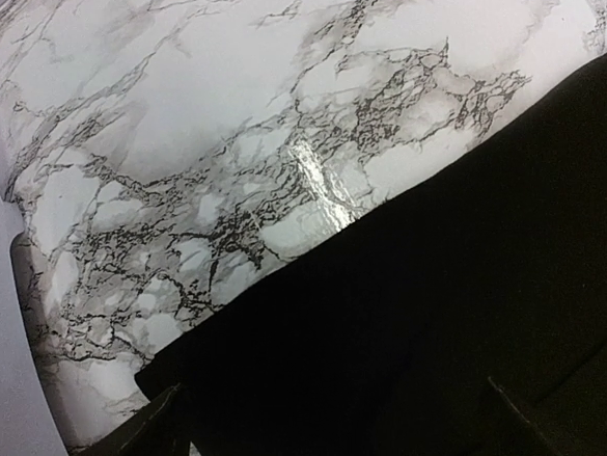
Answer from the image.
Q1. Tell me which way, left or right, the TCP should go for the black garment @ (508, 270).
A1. right

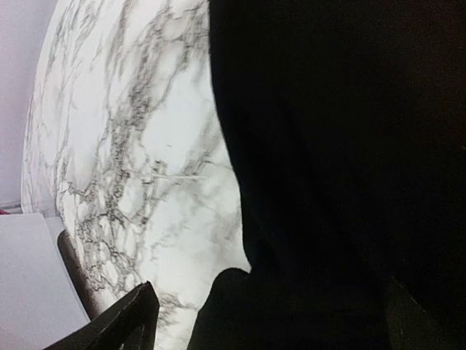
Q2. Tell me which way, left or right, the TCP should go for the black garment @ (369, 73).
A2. right

